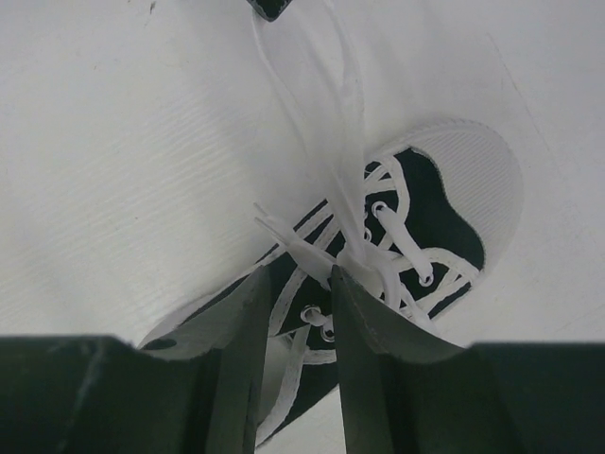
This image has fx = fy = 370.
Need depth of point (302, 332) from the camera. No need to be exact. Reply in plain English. The depth of point (302, 332) is 16 centimetres.
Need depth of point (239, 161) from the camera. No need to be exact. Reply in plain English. The depth of point (239, 161) is 22 centimetres.
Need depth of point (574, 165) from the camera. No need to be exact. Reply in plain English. The depth of point (574, 165) is 23 centimetres.
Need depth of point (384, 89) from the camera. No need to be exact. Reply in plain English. The depth of point (384, 89) is 22 centimetres.
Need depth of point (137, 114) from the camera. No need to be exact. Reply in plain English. The depth of point (137, 114) is 21 centimetres.
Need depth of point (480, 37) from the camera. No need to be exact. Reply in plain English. The depth of point (480, 37) is 22 centimetres.
